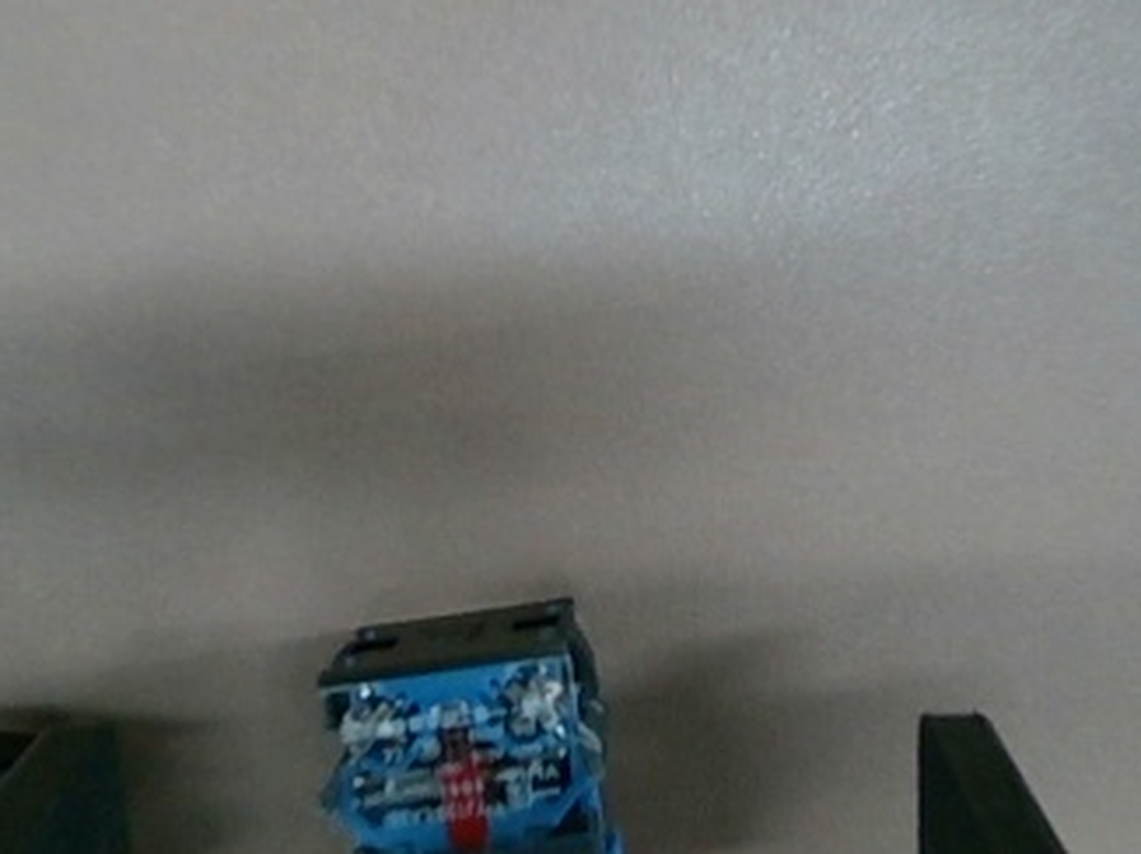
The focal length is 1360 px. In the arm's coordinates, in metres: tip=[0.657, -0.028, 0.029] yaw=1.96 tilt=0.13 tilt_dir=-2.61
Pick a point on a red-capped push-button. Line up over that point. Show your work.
Red-capped push-button: pixel (470, 824)
Going straight down, the gripper lands at: (527, 712)
Gap right in the picture ≈ -0.008 m
Gap up in the picture ≈ -0.014 m
Picture right, in the arm's axes = (cos(yaw), sin(yaw)) = (cos(1.96), sin(1.96)) = (-0.379, 0.925)
Picture up, in the arm's axes = (-sin(yaw), cos(yaw)) = (-0.925, -0.379)
Move = gap right · picture right + gap up · picture up = -0.008 · (-0.379, 0.925) + (-0.014) · (-0.925, -0.379) = (0.016, -0.002) m
New position = tip + move = (0.657, -0.028) + (0.016, -0.002) = (0.673, -0.030) m
Distance to move = √(0.016² + (-0.002)²) = 0.016 m
Lined up already (within 0.02 m)? 0.016 < 0.02, so yes
